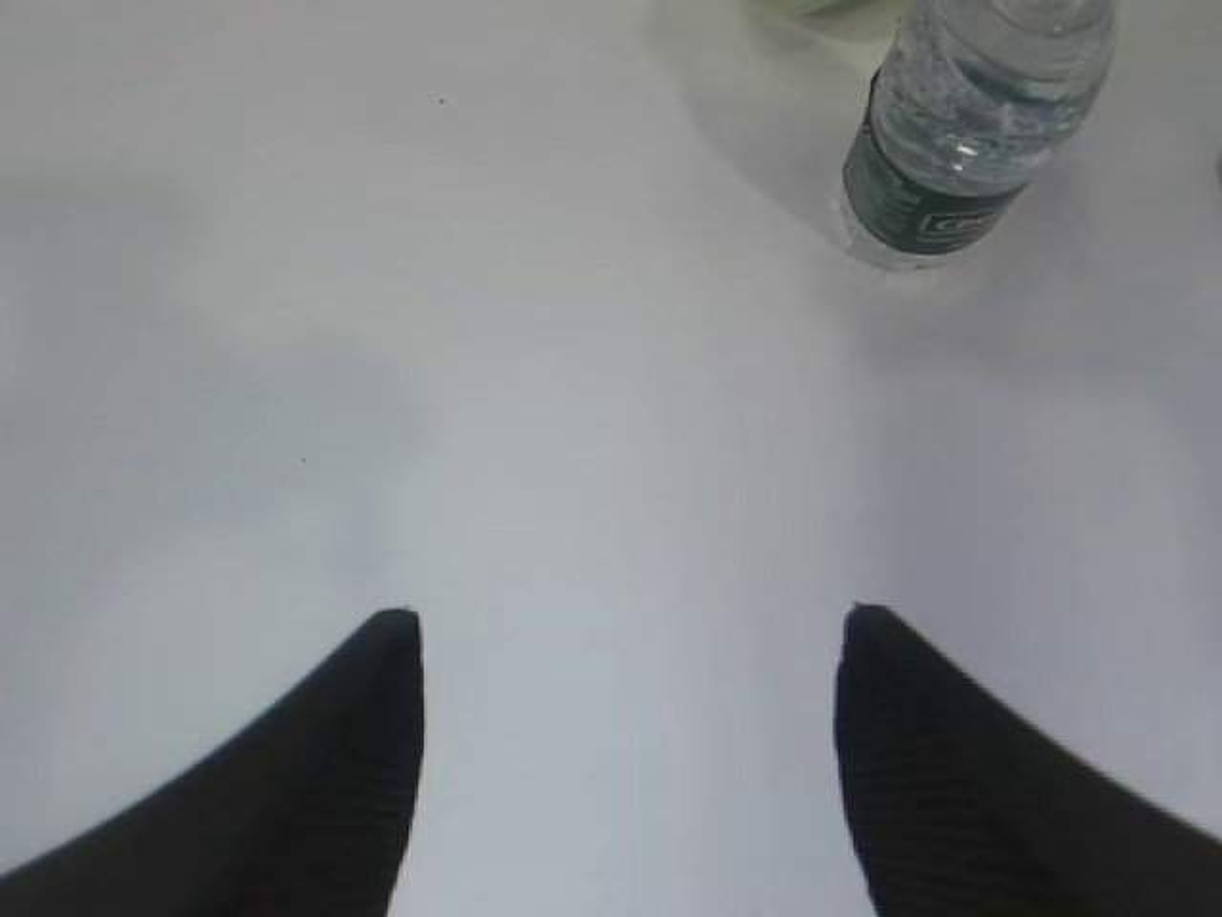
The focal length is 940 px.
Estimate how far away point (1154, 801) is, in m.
0.34
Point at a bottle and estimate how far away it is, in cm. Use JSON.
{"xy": [986, 85], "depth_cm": 25.8}
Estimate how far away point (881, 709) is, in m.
0.10
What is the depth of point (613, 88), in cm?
39.9
